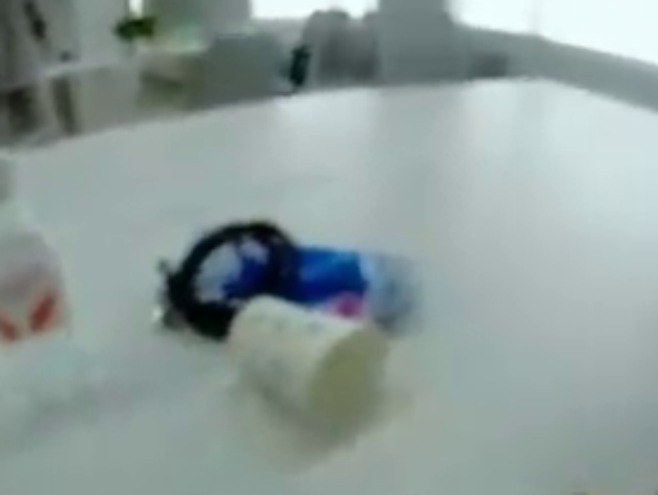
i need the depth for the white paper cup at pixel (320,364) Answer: About 28.1 centimetres.
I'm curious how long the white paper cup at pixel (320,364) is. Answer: About 10.0 centimetres.
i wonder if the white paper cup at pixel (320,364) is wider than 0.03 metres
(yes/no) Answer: Yes.
